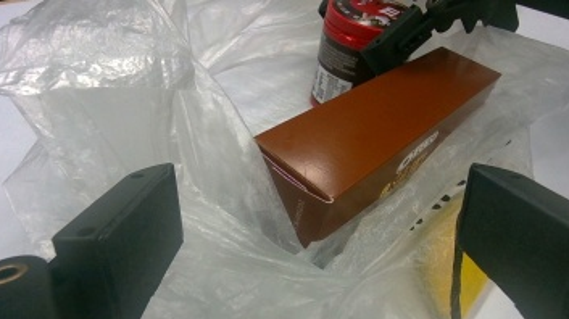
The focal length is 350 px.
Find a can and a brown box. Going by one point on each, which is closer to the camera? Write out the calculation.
Can: pixel (357, 18), depth ≈ 21.9 cm
Brown box: pixel (350, 149), depth ≈ 16.0 cm
Depths: 16.0 < 21.9
Answer: brown box
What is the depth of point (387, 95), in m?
0.20
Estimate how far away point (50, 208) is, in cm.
17.2
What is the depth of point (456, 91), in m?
0.21
